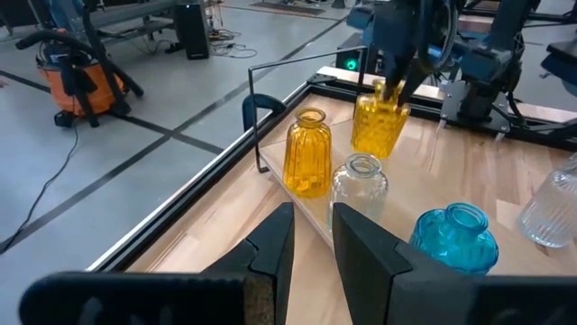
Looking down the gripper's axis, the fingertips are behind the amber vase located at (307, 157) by 24.6 centimeters.
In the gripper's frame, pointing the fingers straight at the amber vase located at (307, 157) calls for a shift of 1.0 centimeters to the right and 5.9 centimeters down.
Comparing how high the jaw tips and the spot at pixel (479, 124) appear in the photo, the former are lower.
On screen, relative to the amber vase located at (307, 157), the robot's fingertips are lower.
